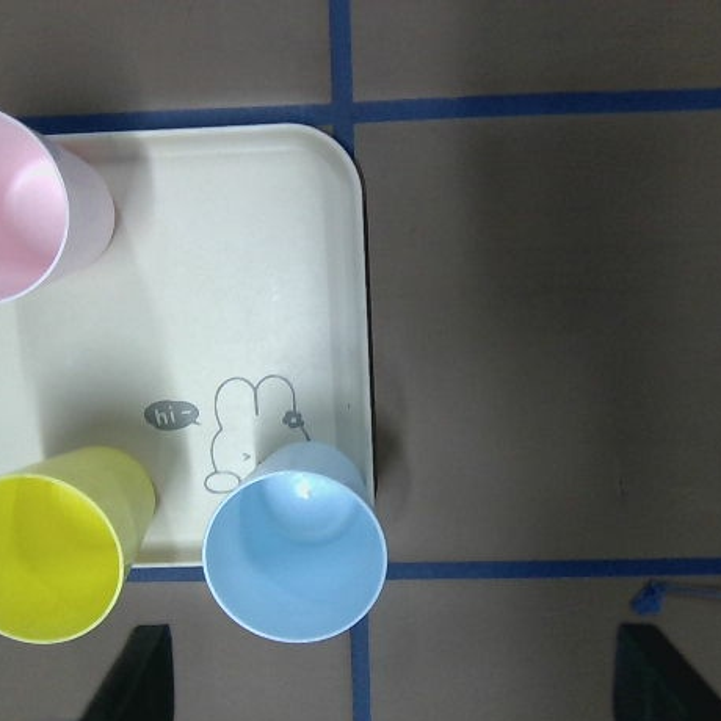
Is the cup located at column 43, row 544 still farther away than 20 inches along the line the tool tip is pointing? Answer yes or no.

No.

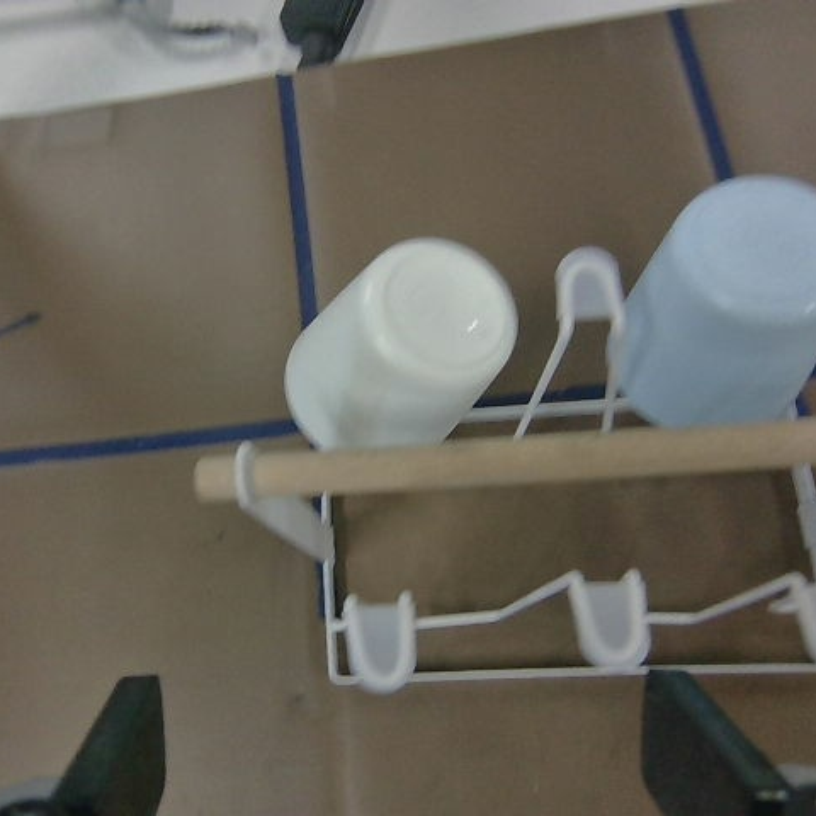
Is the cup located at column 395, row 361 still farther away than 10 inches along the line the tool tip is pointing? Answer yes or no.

No.

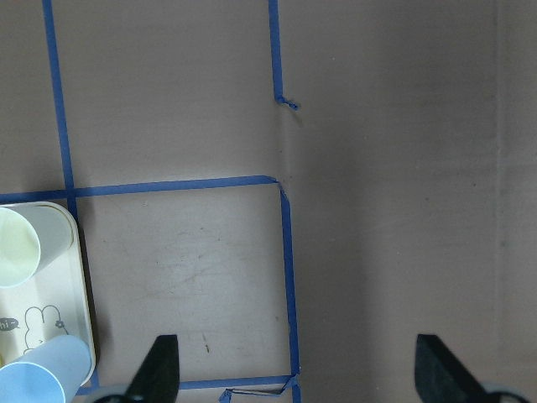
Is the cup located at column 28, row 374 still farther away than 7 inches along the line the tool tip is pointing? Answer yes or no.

Yes.

